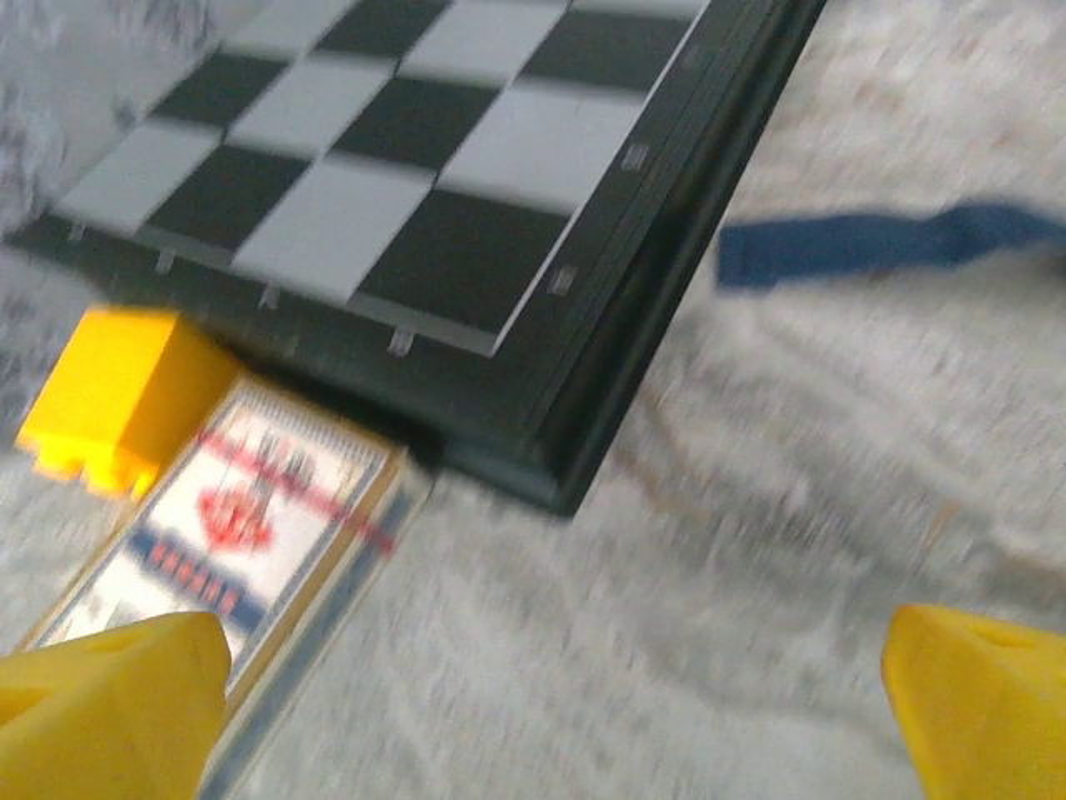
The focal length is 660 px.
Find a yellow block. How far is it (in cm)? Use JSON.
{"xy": [115, 392], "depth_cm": 16.2}
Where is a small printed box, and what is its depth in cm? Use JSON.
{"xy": [234, 534], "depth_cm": 15.2}
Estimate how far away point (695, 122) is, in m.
0.16
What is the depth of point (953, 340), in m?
0.16
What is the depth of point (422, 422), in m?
0.14
